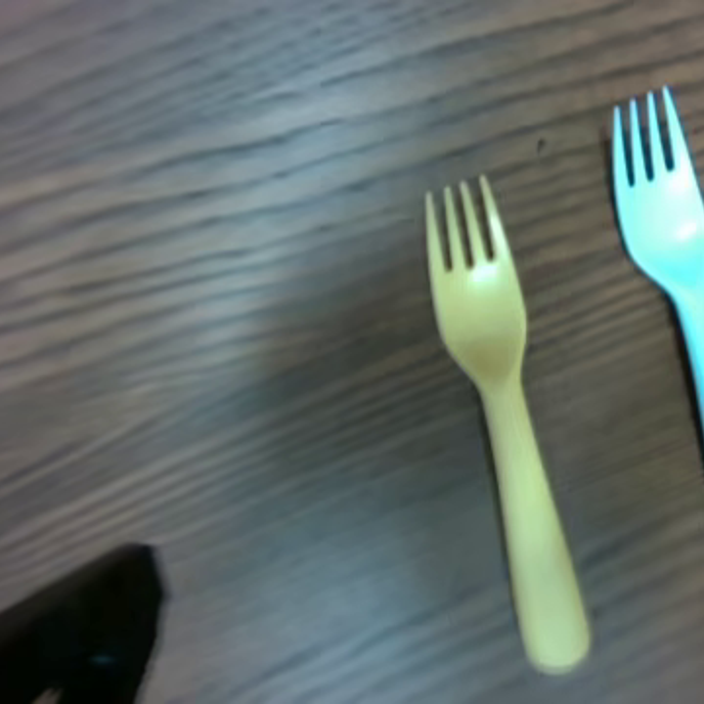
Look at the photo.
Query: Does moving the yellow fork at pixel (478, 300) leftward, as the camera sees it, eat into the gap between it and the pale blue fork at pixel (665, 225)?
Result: no
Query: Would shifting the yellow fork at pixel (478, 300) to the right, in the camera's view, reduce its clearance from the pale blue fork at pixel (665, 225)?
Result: yes
